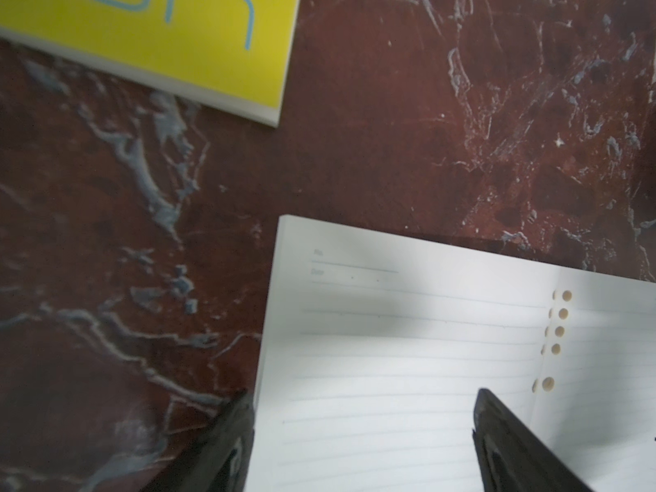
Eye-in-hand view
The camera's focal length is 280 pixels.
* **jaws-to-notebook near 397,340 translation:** Right: 1.4 centimeters, then up: 0.1 centimeters, then forward: 2.5 centimeters.
